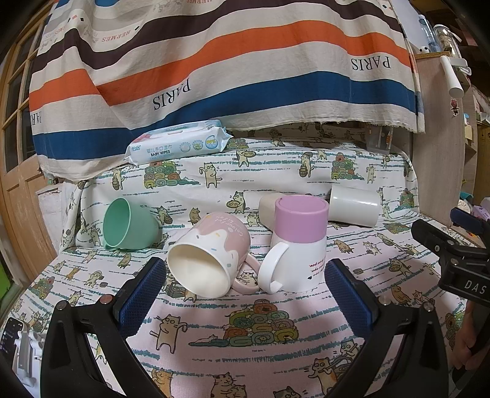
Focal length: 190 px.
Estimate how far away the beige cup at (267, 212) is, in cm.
36.4
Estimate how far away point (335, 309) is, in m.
0.173
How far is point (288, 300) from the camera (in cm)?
19.9
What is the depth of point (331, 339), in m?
0.138
